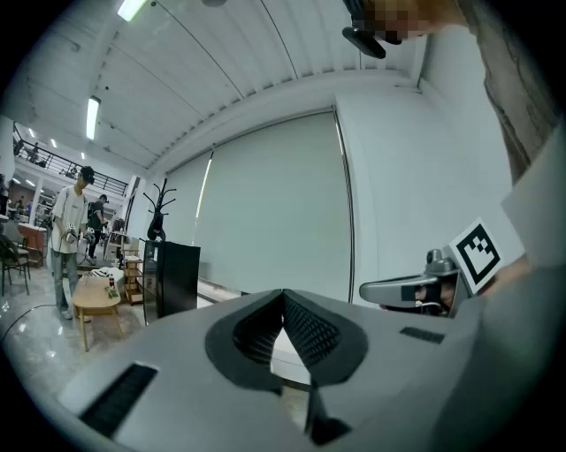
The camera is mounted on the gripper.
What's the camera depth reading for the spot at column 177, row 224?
1.77 meters.
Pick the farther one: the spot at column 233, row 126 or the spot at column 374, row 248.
The spot at column 233, row 126.
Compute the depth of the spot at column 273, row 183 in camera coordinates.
1.25 meters.
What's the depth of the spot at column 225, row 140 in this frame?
1.70 meters.
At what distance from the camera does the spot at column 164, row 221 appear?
1.98 meters.
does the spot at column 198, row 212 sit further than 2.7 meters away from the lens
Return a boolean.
False
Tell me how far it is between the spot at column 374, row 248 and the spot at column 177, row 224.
2.44 meters.
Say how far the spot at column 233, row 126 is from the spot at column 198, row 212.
1.28 meters.
